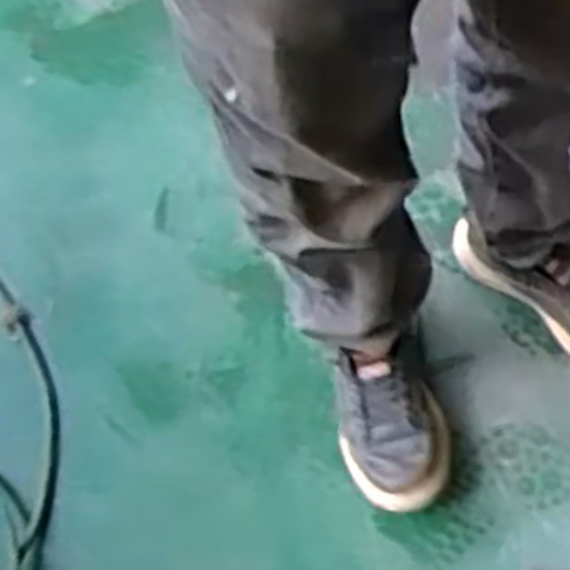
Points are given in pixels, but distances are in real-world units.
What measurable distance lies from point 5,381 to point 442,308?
0.495m

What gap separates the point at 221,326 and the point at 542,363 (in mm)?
355

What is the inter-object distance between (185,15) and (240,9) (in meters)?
0.061

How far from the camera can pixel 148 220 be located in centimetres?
129.9

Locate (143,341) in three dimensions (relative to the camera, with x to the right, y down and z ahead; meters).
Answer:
(-0.151, 0.063, 1.239)

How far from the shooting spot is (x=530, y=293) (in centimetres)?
113.0

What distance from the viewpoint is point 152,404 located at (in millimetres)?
1191

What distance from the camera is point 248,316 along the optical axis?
4.170 ft

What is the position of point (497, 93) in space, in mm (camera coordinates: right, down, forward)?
(172, -154, 901)

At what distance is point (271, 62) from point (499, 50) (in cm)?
31.2

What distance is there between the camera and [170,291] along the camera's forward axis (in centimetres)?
127.1

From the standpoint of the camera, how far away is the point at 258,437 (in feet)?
3.801

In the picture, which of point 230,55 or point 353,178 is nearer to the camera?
point 230,55

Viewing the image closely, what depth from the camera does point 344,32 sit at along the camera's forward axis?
0.564m

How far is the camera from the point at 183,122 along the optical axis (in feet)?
4.401

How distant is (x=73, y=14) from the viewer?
1434mm

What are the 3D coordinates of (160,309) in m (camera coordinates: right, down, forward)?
(-0.135, 0.029, 1.262)

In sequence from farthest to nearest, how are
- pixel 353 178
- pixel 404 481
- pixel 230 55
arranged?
pixel 404 481 > pixel 353 178 > pixel 230 55

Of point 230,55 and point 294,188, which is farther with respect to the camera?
point 294,188

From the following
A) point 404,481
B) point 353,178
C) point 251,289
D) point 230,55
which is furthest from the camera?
point 251,289

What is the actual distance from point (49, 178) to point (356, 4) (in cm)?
84.8

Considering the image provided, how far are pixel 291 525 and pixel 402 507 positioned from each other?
12.0 cm
